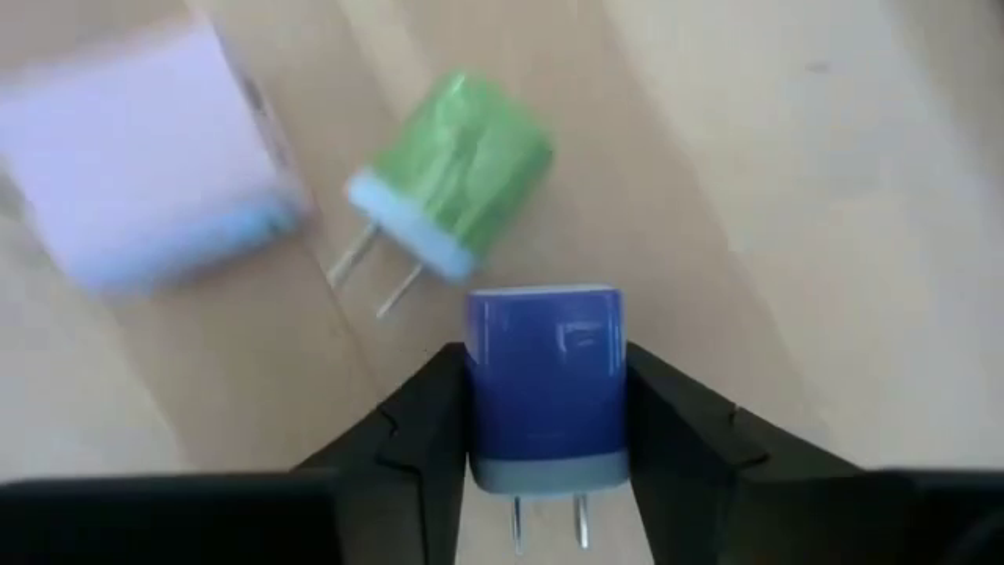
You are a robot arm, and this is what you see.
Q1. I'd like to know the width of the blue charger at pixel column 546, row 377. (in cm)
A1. 2.6 cm

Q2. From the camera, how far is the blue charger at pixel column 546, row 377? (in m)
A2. 0.086 m

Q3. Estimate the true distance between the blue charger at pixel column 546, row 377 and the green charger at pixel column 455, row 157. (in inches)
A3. 1.8 in

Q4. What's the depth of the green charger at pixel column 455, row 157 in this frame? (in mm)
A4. 98 mm

